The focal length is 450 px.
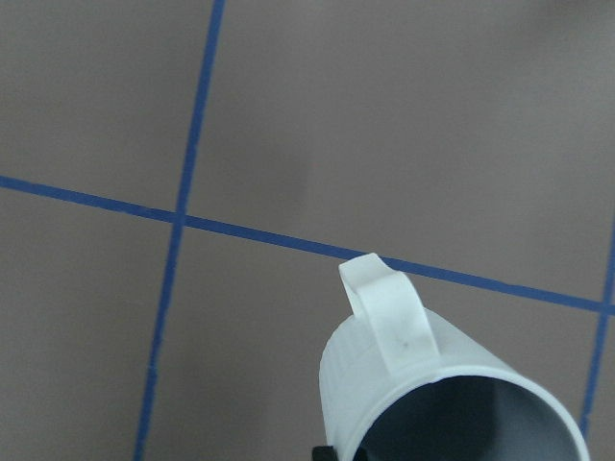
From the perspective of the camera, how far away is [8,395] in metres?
0.40

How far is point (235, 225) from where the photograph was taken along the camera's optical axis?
40.6 centimetres

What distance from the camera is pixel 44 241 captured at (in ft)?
1.32

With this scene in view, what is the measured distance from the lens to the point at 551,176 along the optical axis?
1.355 ft

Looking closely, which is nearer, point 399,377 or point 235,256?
point 399,377

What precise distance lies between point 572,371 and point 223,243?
1.132ft

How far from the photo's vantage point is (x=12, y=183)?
15.70 inches

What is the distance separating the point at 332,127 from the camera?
40.7 cm

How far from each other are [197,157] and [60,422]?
271 millimetres

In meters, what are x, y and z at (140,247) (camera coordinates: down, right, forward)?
(0.013, -0.151, 0.404)

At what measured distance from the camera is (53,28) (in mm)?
398

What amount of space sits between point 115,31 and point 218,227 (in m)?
0.20

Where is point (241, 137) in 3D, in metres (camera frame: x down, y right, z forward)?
(-0.086, -0.060, 0.405)

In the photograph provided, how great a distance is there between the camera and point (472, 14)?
0.41m

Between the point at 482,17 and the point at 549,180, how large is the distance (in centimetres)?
16.1

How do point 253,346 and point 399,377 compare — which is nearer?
point 399,377

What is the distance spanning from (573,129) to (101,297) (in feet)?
1.51

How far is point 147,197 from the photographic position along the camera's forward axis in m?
0.40

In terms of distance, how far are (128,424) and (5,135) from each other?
11.13 inches

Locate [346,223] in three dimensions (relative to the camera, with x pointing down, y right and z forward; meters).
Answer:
(-0.009, 0.035, 0.409)
